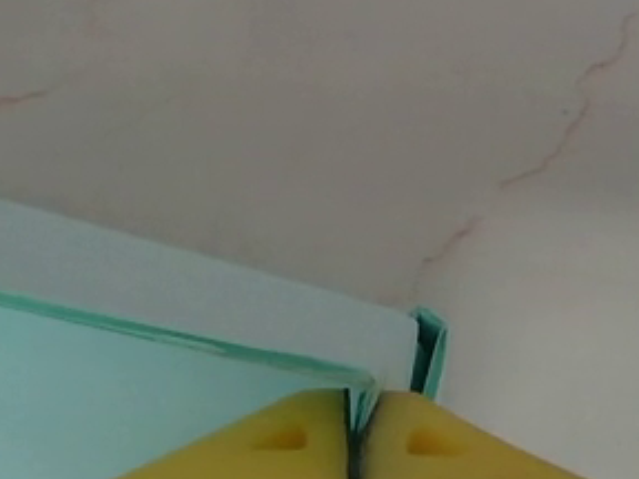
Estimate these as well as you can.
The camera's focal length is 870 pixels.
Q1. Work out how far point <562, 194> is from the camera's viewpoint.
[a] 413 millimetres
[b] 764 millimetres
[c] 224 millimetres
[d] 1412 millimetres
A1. [c] 224 millimetres

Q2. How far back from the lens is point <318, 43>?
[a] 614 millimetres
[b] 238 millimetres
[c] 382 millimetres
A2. [b] 238 millimetres

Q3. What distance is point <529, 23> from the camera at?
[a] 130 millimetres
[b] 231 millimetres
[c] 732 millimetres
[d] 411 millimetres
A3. [b] 231 millimetres

